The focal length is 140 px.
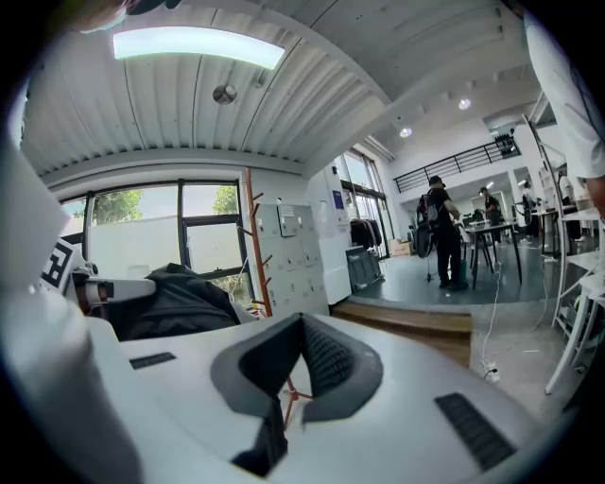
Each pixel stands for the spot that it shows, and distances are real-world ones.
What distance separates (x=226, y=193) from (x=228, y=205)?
0.230 meters

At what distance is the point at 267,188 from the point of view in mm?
2284

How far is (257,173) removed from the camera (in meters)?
2.212

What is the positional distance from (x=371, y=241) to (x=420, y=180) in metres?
4.912

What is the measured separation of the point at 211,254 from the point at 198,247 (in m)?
0.226

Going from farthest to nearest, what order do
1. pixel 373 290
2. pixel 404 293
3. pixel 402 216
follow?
1. pixel 402 216
2. pixel 373 290
3. pixel 404 293

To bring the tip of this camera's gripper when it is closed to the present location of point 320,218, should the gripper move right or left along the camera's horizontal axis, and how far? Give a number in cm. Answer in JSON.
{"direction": "right", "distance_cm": 28.8}

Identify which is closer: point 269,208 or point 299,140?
point 269,208

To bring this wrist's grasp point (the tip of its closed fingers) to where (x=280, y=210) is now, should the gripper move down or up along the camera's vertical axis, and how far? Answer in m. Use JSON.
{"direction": "up", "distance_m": 0.467}

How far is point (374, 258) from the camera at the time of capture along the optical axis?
9.803 feet

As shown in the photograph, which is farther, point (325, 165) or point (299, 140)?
point (325, 165)

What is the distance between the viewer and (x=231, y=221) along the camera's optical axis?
209.8 centimetres

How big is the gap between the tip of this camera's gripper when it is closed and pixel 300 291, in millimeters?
1866

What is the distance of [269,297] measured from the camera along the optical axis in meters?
1.621

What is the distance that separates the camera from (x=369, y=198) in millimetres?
4919

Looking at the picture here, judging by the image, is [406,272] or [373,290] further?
[406,272]

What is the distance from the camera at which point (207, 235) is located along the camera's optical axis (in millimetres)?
1893

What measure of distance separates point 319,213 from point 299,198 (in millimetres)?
549

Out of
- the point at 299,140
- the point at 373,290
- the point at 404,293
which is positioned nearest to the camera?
the point at 404,293

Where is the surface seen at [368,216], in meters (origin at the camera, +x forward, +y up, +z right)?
(4.630, 0.898, 2.200)

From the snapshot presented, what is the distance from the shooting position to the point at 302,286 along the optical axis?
1.894m

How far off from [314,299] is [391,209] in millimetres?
5725

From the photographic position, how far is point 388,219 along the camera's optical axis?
572.2 cm

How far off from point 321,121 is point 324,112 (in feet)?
0.536

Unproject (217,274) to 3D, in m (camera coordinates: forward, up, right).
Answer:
(1.906, -0.486, -1.287)

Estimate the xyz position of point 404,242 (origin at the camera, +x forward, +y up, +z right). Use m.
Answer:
(4.856, -0.018, 3.853)

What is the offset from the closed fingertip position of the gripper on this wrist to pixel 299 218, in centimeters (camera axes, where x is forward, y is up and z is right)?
(187.7, 37.9, -6.6)
